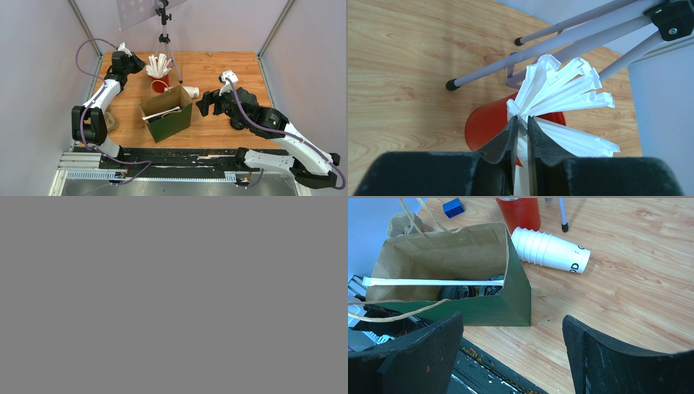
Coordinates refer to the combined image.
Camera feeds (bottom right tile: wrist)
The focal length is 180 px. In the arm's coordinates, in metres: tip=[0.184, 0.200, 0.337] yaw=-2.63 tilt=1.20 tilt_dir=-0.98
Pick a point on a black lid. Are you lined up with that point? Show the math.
Black lid: at (456, 291)
Where the gripper would land, going straight down: (542, 340)
Error right in the image ≈ -0.180 m
Error up in the image ≈ 0.101 m
Image right, in the arm's axes = (cos(yaw), sin(yaw)) = (cos(-2.63), sin(-2.63)) = (-0.872, -0.490)
Image up, in the arm's axes = (-sin(yaw), cos(yaw)) = (0.490, -0.872)
Move = error right · image right + error up · image up = -0.180 · (-0.872, -0.490) + 0.101 · (0.490, -0.872) = (0.206, 0.000) m
Goal = tip + move = (0.184, 0.200) + (0.206, 0.000) = (0.390, 0.200) m
Distance to move = √(0.206² + 0.000²) = 0.206 m
Lined up (within 0.02 m)? 0.206 ≥ 0.02, so no
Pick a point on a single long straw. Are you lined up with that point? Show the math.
Single long straw: at (429, 282)
Where the gripper would land, going straight down: (542, 340)
Error right in the image ≈ -0.175 m
Error up in the image ≈ 0.085 m
Image right, in the arm's axes = (cos(yaw), sin(yaw)) = (cos(-2.63), sin(-2.63)) = (-0.872, -0.490)
Image up, in the arm's axes = (-sin(yaw), cos(yaw)) = (0.490, -0.872)
Move = error right · image right + error up · image up = -0.175 · (-0.872, -0.490) + 0.085 · (0.490, -0.872) = (0.194, 0.012) m
Goal = tip + move = (0.184, 0.200) + (0.194, 0.012) = (0.378, 0.212) m
Distance to move = √(0.194² + 0.012²) = 0.194 m
Lined up (within 0.02 m)? 0.194 ≥ 0.02, so no
